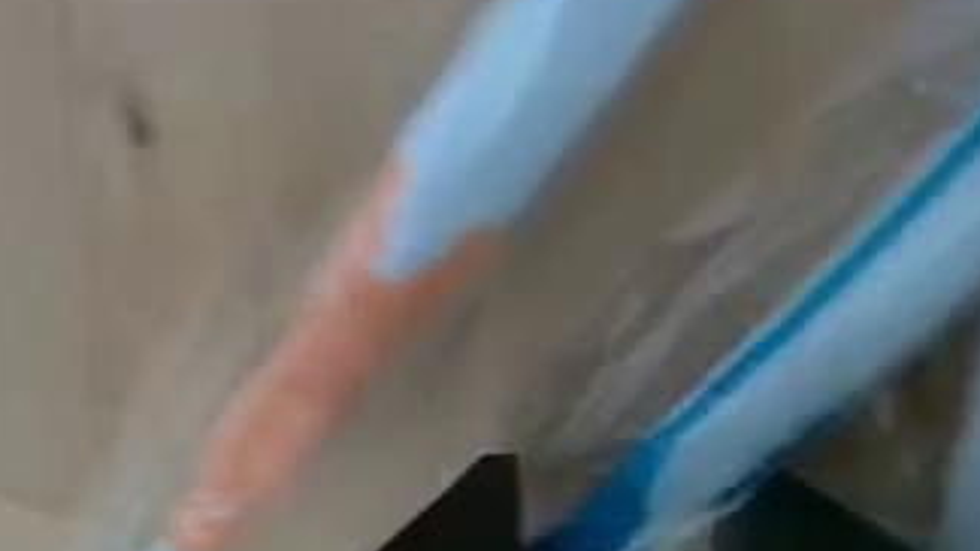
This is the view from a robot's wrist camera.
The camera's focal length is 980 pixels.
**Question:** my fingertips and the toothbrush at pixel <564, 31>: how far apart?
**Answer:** Estimated at 0.052 m.

